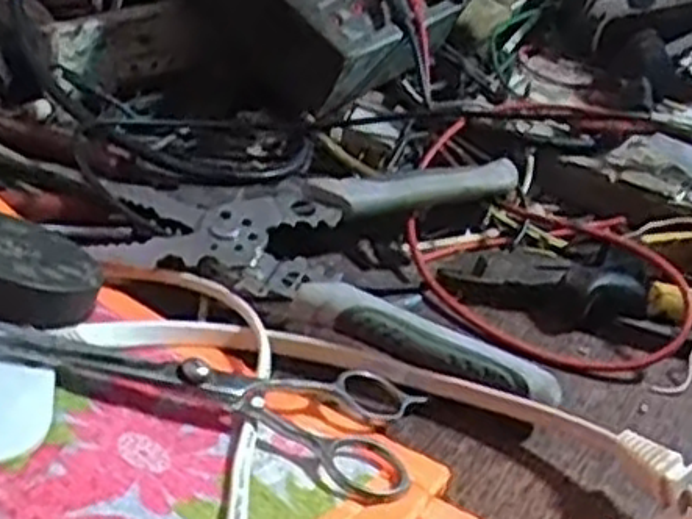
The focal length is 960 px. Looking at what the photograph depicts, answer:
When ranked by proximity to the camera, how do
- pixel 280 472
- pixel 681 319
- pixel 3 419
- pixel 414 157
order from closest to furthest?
pixel 3 419 < pixel 280 472 < pixel 681 319 < pixel 414 157

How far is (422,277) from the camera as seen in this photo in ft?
1.311

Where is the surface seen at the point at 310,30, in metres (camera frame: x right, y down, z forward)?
(-0.017, -0.107, 0.448)

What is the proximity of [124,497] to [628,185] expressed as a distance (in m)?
0.292

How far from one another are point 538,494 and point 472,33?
0.319 meters

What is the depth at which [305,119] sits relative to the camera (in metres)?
0.474

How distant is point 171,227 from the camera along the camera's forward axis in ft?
1.256

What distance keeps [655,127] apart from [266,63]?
0.195m

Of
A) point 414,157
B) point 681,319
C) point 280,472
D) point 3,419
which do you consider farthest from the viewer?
point 414,157

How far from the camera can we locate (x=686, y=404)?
0.355 metres

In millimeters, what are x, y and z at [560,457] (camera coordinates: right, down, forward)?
(73, 68, 327)

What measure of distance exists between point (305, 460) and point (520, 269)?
0.147 metres

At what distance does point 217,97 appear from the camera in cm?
53.2

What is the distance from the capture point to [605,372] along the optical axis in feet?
1.195

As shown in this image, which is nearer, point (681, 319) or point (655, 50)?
point (681, 319)

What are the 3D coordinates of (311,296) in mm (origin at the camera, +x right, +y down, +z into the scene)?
(-12, 13, 348)

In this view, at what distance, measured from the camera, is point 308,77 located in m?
0.471

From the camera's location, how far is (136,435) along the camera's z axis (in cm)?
27.8

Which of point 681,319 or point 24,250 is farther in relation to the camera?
point 681,319

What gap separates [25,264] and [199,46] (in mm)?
252

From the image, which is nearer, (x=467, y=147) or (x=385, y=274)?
(x=385, y=274)

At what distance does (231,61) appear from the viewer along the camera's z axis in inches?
19.99

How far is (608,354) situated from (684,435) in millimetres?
47
